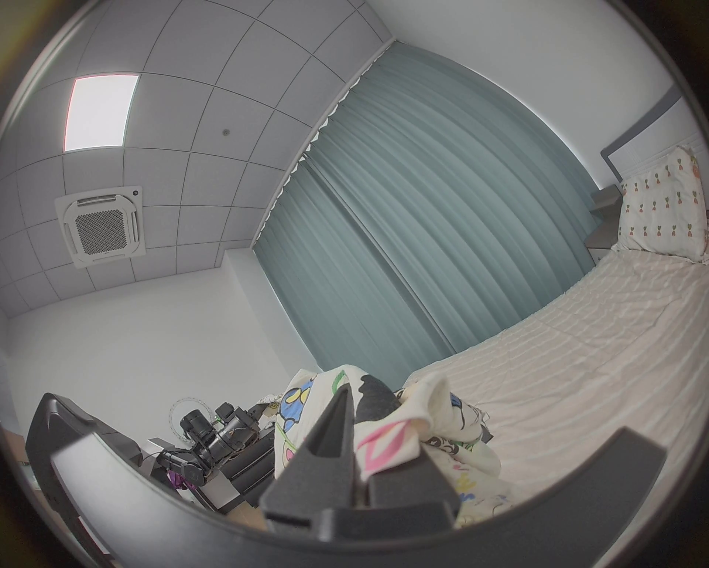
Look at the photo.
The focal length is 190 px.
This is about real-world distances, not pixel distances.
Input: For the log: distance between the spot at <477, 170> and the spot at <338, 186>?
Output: roughly 1.23 meters
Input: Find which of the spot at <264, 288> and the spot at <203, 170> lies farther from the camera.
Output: The farther one is the spot at <264, 288>.
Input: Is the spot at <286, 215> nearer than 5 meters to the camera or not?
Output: yes
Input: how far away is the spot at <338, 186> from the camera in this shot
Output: Roughly 1.75 meters.
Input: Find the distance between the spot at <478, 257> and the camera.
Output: The depth is 1.23 meters.
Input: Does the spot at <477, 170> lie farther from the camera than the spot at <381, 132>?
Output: no
